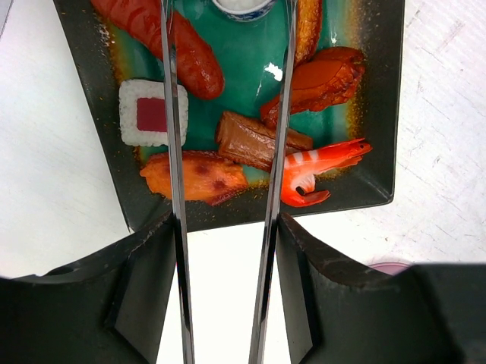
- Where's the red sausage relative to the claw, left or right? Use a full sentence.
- To bring the tool in line with the red sausage, nudge it left.
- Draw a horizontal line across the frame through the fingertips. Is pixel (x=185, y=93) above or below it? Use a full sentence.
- Pixel (x=185, y=93) appears above the fingertips in the frame.
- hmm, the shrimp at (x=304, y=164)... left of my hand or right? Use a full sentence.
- Measured against the claw, the shrimp at (x=304, y=164) lies right.
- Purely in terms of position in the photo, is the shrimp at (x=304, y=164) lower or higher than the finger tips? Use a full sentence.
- In the photo, the shrimp at (x=304, y=164) appears higher than the finger tips.
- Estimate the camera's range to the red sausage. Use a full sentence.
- From the lens, the red sausage is about 16.8 cm away.
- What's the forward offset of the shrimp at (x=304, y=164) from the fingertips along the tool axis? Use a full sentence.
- Counting only the direction the gripper points, the shrimp at (x=304, y=164) is ahead of the jaw tips by 5.8 cm.
